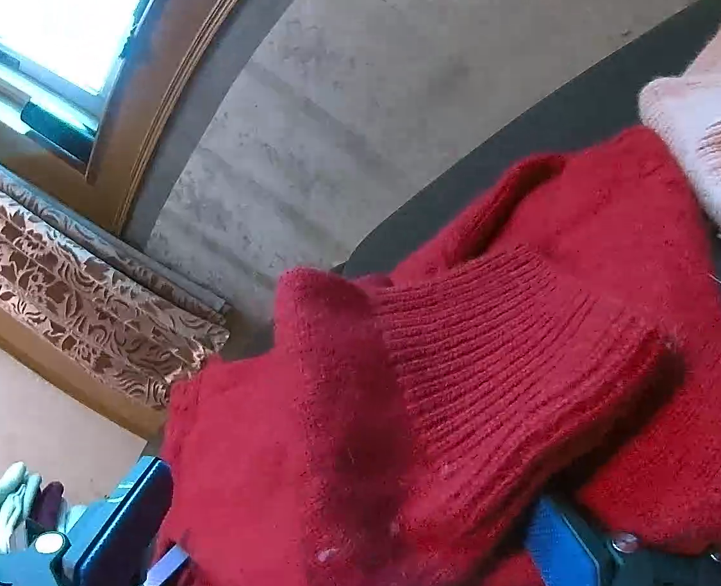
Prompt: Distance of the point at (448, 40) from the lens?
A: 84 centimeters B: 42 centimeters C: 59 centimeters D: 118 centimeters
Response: B: 42 centimeters

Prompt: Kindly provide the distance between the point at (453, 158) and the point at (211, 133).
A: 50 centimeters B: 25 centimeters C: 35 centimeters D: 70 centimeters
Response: C: 35 centimeters

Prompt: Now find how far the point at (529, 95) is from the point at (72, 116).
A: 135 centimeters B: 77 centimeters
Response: B: 77 centimeters

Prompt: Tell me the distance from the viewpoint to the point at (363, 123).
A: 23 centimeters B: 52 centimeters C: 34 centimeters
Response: B: 52 centimeters

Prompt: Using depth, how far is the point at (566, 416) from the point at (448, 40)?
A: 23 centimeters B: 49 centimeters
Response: B: 49 centimeters

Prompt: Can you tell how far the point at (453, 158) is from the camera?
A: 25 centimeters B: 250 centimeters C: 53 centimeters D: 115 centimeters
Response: C: 53 centimeters

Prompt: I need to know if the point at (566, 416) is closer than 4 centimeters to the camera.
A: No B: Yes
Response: A: No

